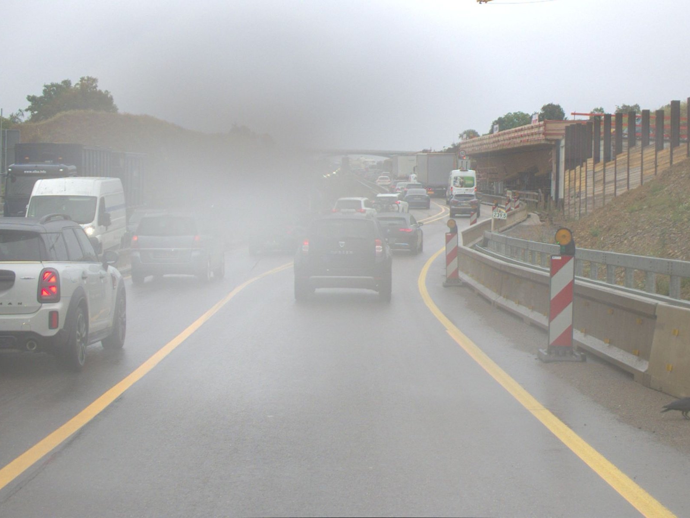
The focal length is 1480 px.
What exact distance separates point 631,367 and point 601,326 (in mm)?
564

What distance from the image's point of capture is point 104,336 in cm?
1420

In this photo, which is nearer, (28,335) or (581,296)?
(28,335)

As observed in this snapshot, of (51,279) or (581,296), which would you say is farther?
(581,296)

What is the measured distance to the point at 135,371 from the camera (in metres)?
14.6

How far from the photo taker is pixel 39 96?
1413cm

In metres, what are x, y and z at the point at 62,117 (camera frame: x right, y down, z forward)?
(-2.67, -1.33, 14.00)

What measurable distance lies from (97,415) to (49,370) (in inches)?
90.4

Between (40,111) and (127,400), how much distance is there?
2911mm

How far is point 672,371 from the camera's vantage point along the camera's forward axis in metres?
13.5

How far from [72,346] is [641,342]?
20.7 feet

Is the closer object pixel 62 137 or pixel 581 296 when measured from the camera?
pixel 62 137

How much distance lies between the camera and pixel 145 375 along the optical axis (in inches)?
578

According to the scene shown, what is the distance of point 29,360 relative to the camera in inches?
550

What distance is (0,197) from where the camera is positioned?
14.0 metres

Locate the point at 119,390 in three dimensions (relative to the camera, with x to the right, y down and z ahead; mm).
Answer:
(-2115, 1229, 13891)

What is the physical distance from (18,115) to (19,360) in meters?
2.29

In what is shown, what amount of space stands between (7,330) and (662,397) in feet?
20.1

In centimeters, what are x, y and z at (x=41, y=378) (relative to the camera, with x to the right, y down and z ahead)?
(-288, 113, 1407)

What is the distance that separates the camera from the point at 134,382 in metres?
14.2

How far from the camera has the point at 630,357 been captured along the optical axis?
1646 cm
